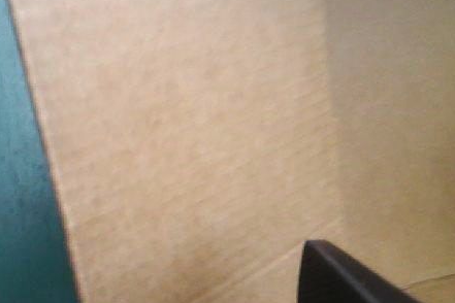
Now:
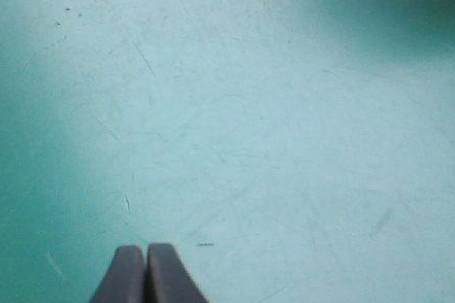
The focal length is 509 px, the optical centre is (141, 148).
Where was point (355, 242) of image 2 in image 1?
out of view
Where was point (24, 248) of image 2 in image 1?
out of view
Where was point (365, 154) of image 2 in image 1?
out of view
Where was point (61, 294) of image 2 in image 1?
out of view
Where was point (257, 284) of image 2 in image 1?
out of view
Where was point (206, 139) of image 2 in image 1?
out of view
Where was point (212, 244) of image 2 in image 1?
out of view
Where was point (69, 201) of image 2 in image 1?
out of view
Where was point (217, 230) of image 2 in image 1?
out of view
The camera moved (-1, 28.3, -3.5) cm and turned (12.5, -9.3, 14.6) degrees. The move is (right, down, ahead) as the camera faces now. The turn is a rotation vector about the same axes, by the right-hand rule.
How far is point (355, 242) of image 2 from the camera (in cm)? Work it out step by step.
Match in image 1: out of view, so can't triangulate
Depth by eye ≈ 27.7 cm
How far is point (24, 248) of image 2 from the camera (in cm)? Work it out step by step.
Match in image 1: out of view, so can't triangulate
Depth by eye ≈ 29.1 cm
